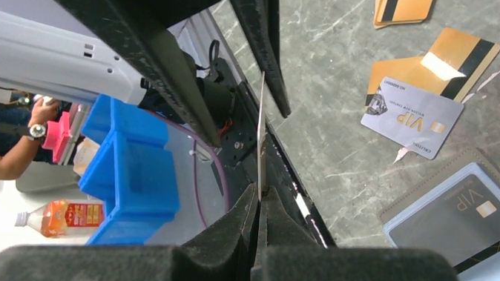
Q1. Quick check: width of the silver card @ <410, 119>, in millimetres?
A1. 54 mm or so.

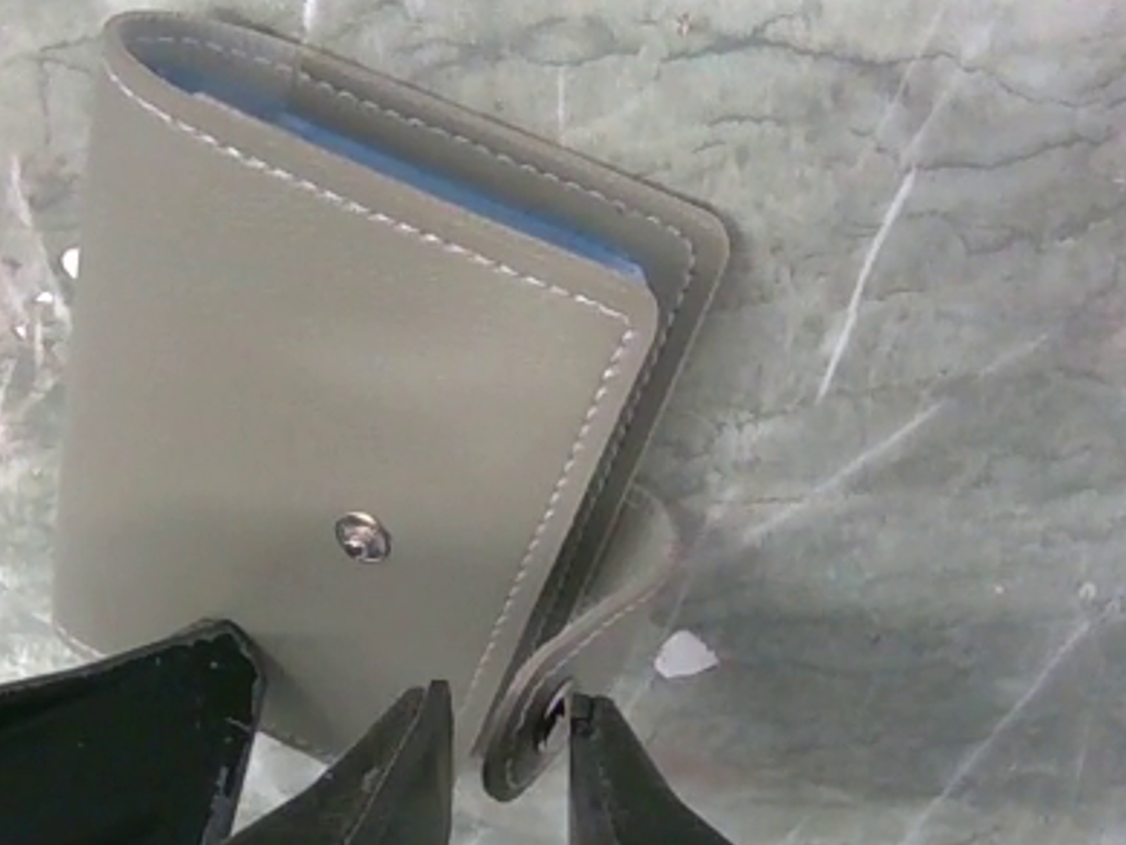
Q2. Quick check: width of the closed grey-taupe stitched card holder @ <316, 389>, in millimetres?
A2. 80 mm or so.

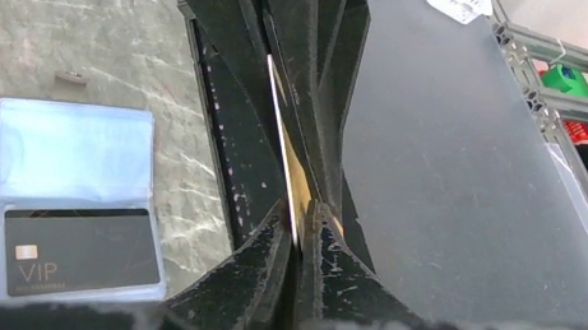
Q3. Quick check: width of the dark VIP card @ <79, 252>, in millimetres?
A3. 51 mm or so.

